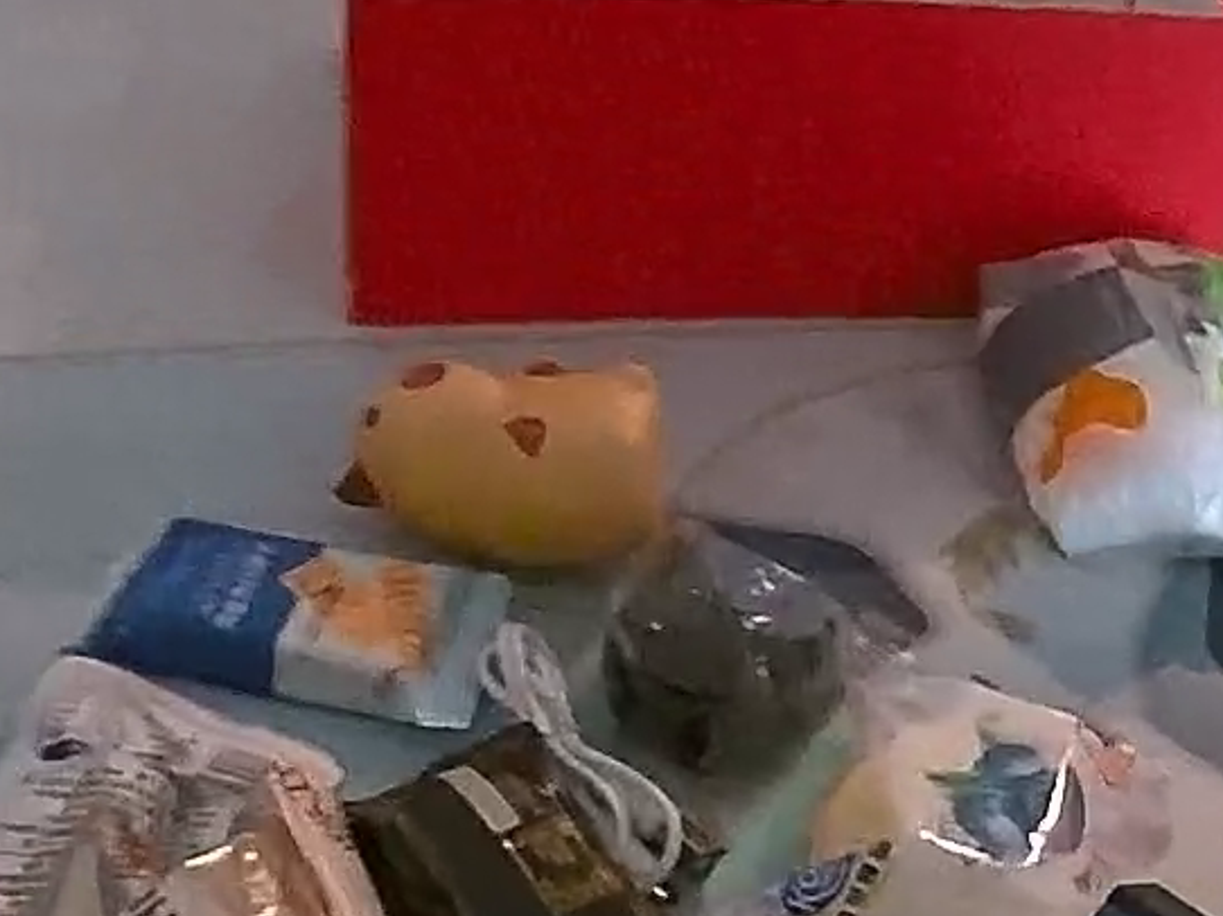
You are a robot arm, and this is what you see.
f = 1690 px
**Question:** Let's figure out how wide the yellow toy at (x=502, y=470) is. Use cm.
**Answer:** About 4.4 cm, judging by the image.

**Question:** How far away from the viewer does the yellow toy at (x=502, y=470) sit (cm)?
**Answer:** Depth: 38.3 cm.

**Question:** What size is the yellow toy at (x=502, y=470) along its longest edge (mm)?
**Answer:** 73 mm end to end.

